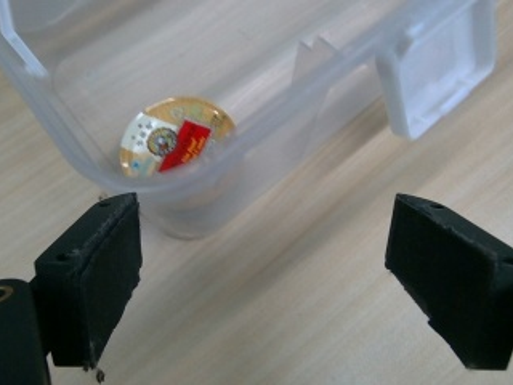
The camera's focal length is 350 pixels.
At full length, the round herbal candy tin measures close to 67 millimetres.
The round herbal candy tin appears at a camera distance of 205 millimetres.
